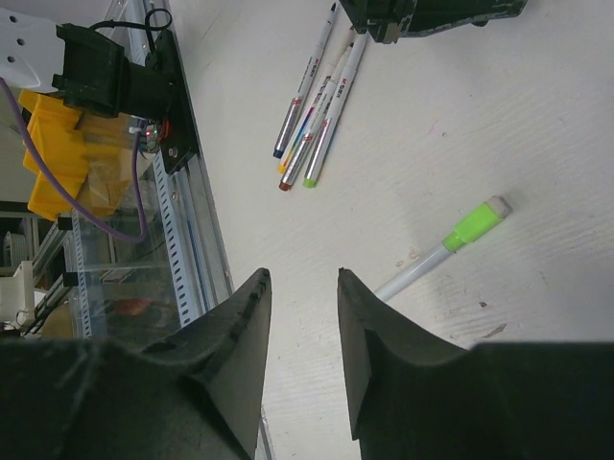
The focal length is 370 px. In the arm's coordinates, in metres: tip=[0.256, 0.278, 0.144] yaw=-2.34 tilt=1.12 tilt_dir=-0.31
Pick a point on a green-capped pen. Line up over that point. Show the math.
Green-capped pen: at (452, 244)
Spot straight below the gripper: (436, 268)
Gap right in the image ≈ 0.013 m
Gap up in the image ≈ 0.015 m
Image right, in the arm's axes = (cos(yaw), sin(yaw)) = (cos(-2.34), sin(-2.34)) = (-0.696, -0.718)
Image up, in the arm's axes = (-sin(yaw), cos(yaw)) = (0.718, -0.696)
Move = gap right × image right + gap up × image up = 0.013 × (-0.696, -0.718) + 0.015 × (0.718, -0.696) = (0.002, -0.020) m
New position = tip + move = (0.256, 0.278) + (0.002, -0.020) = (0.258, 0.258) m
Distance to move = √(0.002² + (-0.020)²) = 0.02010 m
Already lined up (within 0.02 m)? 0.02010 ≥ 0.02, so no
